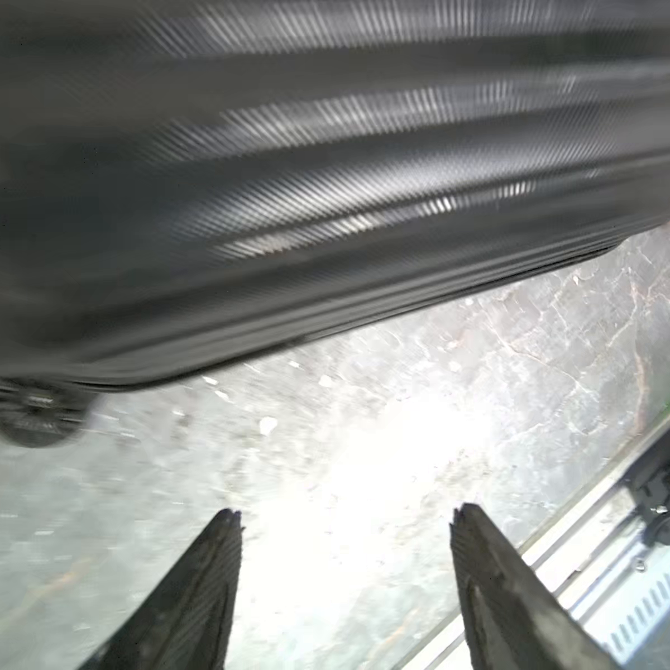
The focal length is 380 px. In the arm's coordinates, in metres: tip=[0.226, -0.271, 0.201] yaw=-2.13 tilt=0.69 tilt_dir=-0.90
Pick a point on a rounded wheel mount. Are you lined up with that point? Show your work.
Rounded wheel mount: pixel (38, 410)
Where the gripper would land if it went straight down: (278, 443)
Offset right in the picture ≈ -0.155 m
Offset up in the picture ≈ 0.025 m
Picture right, in the arm's axes = (cos(yaw), sin(yaw)) = (cos(-2.13), sin(-2.13)) = (-0.531, -0.848)
Picture up, in the arm's axes = (-sin(yaw), cos(yaw)) = (0.848, -0.531)
Move = offset right × picture right + offset up × picture up = -0.155 × (-0.531, -0.848) + 0.025 × (0.848, -0.531) = (0.104, 0.118) m
Target = tip + move = (0.226, -0.271) + (0.104, 0.118) = (0.330, -0.153) m
Length of the move = √(0.104² + 0.118²) = 0.157 m
Lined up (within 0.02 m)? 0.157 ≥ 0.02, so no
